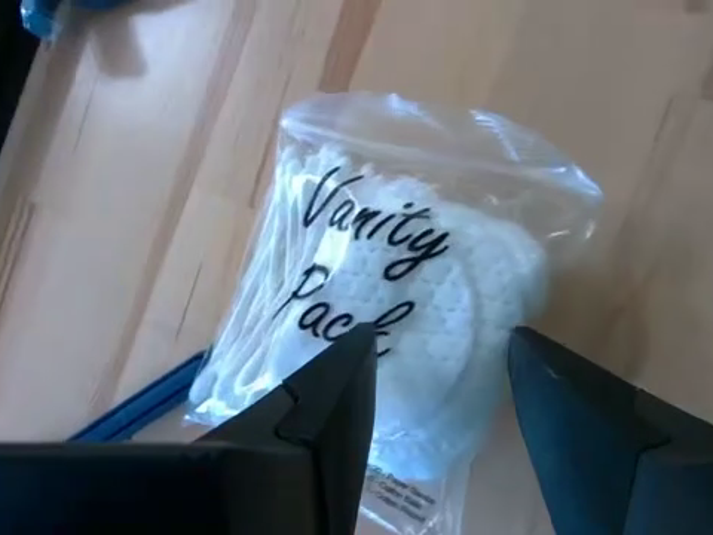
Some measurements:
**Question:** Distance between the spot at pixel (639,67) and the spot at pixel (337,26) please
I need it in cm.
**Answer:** 9.1 cm.

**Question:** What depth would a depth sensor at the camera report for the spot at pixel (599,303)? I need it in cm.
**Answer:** 11.9 cm.

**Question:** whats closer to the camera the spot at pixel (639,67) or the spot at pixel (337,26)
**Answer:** The spot at pixel (639,67).

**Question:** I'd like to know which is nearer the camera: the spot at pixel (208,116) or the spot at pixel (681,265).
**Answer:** The spot at pixel (681,265).

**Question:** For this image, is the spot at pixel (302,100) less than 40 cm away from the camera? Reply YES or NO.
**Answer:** YES.

